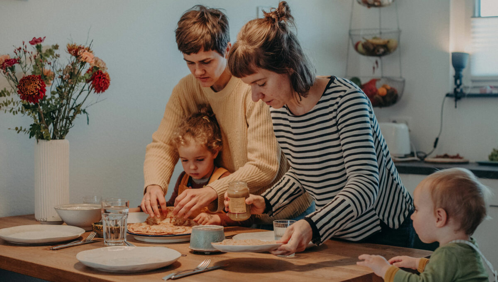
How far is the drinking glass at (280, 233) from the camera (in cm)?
138.5
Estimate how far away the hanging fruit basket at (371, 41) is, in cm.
334.2
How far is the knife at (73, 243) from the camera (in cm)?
143.5
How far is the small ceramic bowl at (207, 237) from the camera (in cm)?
133.5
